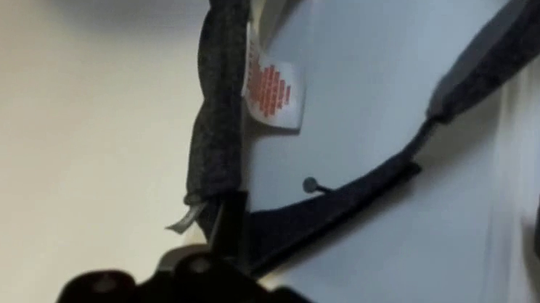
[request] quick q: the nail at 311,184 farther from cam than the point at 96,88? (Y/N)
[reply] N
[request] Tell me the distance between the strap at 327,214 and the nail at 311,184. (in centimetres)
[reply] 2.2
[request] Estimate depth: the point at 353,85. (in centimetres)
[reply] 23.6
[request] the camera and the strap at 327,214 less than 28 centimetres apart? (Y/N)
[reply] Y
